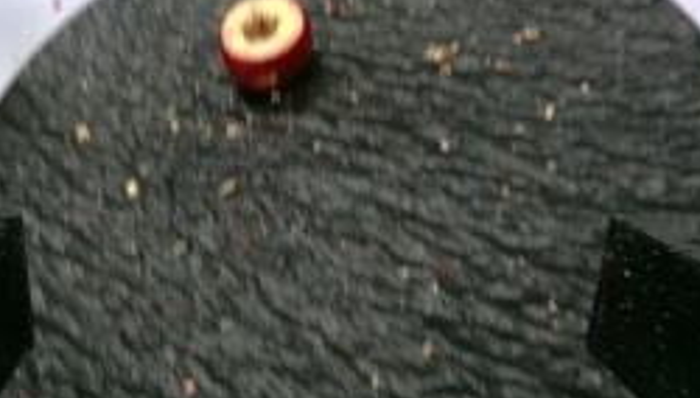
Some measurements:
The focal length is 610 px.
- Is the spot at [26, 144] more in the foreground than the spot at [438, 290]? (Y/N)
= N
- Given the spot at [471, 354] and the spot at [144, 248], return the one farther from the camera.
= spot at [144, 248]
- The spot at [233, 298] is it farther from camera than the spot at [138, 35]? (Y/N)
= N
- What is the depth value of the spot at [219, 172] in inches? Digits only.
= 6.9
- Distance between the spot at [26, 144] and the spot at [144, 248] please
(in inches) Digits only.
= 2.3
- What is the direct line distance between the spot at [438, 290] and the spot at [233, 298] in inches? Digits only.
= 2.0
